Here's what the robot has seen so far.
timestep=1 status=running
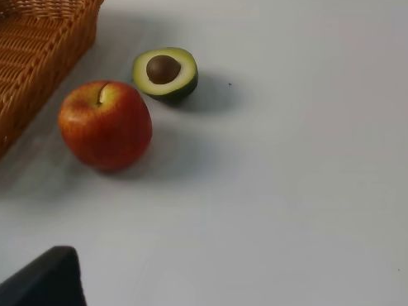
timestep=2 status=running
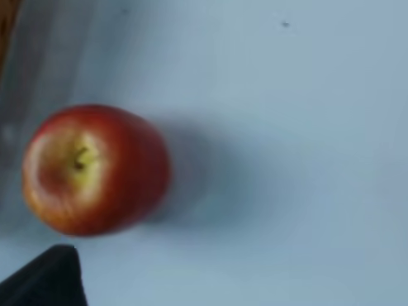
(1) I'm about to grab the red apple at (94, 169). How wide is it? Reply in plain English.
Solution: About 3.3 inches.
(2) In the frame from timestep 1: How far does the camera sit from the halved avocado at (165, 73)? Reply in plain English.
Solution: Around 19.6 inches.
